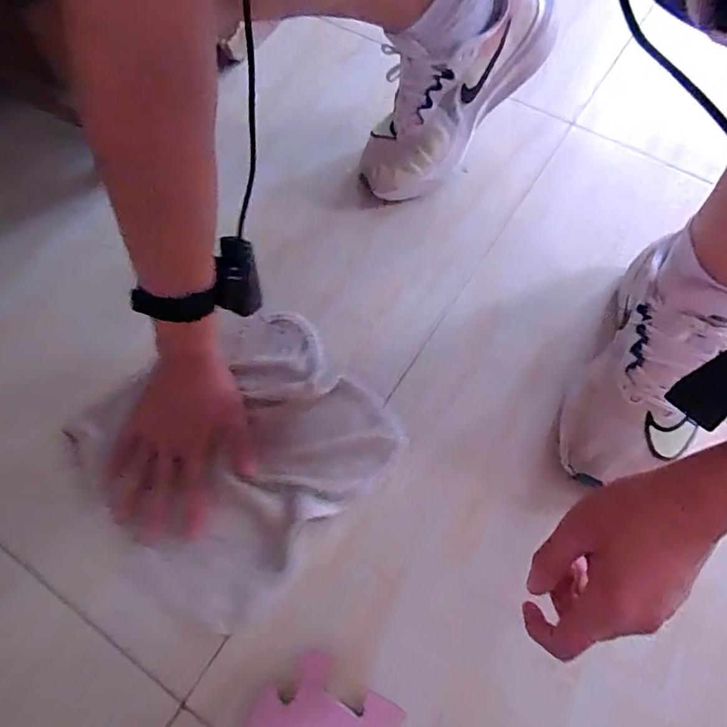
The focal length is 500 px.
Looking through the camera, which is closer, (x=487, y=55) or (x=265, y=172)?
(x=487, y=55)

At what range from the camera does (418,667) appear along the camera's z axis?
1.406 feet

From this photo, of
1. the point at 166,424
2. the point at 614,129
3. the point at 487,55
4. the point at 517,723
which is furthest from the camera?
the point at 614,129

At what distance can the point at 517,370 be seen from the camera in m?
0.547

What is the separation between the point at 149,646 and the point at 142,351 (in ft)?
1.123

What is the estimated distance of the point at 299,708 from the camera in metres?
0.409

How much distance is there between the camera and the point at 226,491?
1.577 ft

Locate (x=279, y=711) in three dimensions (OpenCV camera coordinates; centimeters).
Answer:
(-6.9, 28.5, 40.8)

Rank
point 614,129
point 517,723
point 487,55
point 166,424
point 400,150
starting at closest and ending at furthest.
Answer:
point 517,723 → point 166,424 → point 487,55 → point 400,150 → point 614,129

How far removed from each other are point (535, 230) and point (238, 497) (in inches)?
18.50

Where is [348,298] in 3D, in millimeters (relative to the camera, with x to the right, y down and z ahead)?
(-17, -74, 573)

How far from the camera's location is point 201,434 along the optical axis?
0.499 meters

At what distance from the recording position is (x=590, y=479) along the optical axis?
0.465m

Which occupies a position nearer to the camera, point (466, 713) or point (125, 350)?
point (466, 713)

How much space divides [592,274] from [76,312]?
0.615m

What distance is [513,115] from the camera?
0.675 meters

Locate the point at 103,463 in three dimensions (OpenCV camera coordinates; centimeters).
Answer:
(-25.7, 9.9, 49.2)

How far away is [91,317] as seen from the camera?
0.594 meters

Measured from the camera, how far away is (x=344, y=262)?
1.948ft

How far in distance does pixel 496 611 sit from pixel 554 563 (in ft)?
0.519

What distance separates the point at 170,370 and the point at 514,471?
358 millimetres

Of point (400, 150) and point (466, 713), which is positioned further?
point (400, 150)

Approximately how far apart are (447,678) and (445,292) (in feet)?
1.268
